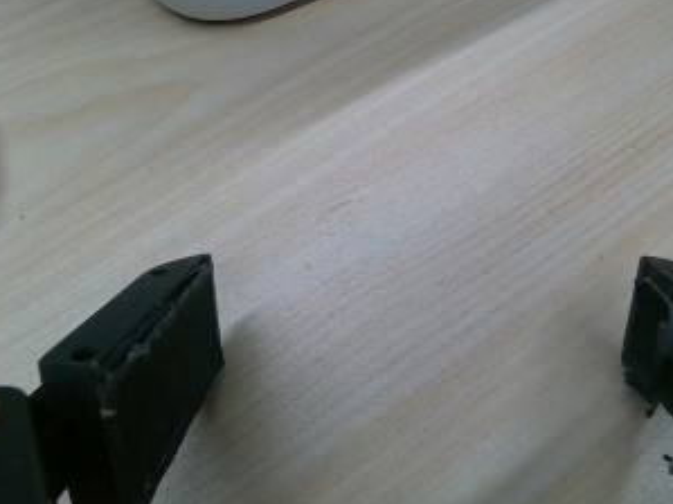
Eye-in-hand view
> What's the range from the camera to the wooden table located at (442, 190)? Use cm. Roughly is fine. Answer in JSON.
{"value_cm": 12}
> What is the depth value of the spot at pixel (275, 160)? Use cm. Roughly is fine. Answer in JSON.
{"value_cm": 13}
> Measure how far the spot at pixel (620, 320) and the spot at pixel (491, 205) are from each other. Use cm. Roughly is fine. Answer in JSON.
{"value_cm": 4}
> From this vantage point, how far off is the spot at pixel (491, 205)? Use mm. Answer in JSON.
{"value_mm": 115}
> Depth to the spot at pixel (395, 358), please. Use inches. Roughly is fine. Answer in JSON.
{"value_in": 4}
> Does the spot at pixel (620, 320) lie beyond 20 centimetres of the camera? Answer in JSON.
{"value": false}
